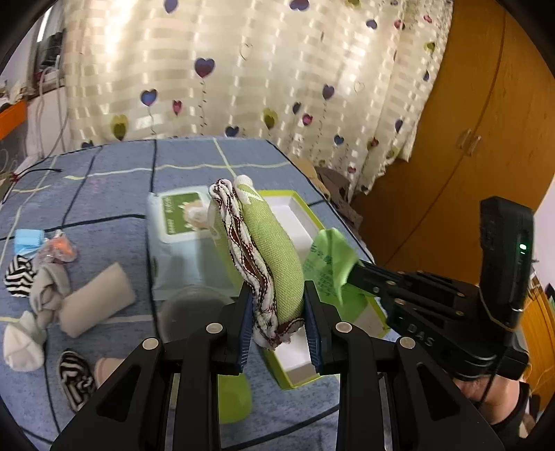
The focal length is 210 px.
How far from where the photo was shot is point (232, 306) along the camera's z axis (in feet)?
0.308

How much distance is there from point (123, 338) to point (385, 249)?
1126 millimetres

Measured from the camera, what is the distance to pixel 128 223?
26.2cm

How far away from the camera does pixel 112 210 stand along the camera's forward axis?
0.268m

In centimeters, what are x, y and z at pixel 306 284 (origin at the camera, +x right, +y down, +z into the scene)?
(1.7, 2.9, 11.5)

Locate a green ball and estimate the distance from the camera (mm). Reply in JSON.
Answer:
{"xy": [232, 399], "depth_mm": 117}

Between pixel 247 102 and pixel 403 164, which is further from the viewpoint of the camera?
pixel 403 164

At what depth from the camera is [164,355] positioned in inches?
2.50

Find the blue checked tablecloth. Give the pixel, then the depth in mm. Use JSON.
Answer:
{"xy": [114, 180], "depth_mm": 318}

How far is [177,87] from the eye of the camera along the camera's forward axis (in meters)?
0.444

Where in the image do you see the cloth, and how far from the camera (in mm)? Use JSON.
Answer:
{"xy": [330, 264], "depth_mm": 197}

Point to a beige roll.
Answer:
[97, 305]

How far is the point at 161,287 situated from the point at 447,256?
101.8cm

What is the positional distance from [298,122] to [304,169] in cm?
19.7

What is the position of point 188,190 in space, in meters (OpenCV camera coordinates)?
(-0.114, -0.055, 0.259)

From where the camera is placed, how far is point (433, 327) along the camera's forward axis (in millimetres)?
87

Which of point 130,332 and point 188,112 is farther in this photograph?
point 188,112

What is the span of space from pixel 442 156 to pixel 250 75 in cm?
81.9

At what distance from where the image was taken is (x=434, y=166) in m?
0.710

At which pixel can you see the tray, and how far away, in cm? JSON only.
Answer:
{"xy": [298, 364], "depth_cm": 19.7}

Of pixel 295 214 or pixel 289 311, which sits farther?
pixel 295 214

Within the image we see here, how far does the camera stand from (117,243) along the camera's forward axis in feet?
0.768
